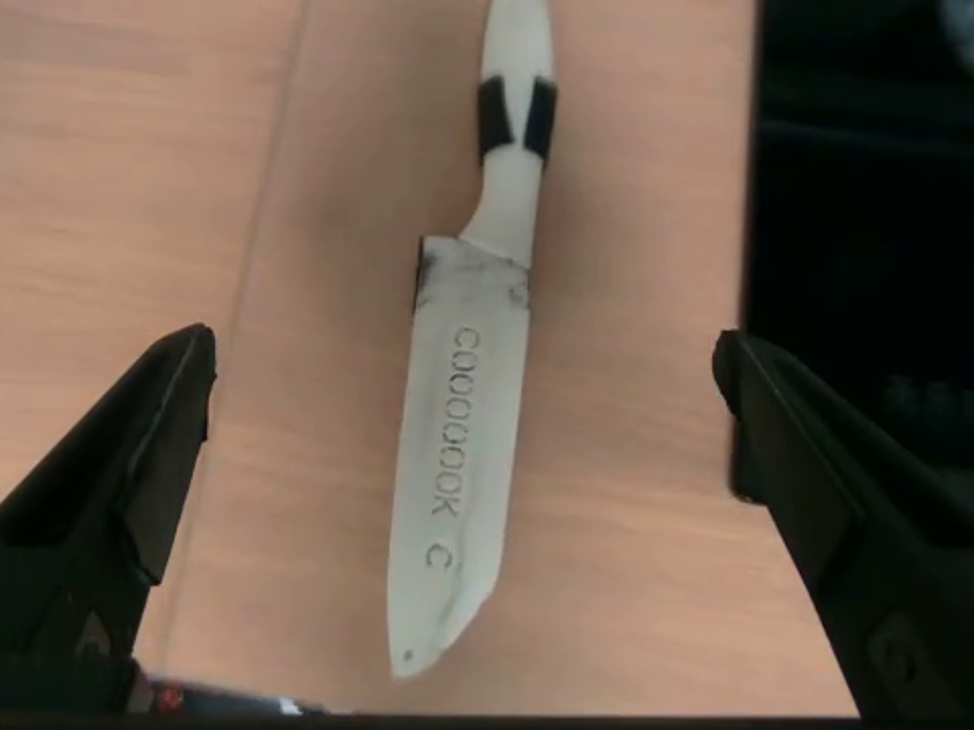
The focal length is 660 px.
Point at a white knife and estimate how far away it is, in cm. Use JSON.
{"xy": [471, 295], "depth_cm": 24.4}
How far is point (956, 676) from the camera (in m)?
0.068
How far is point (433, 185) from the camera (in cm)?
27.1
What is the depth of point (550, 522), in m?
0.240
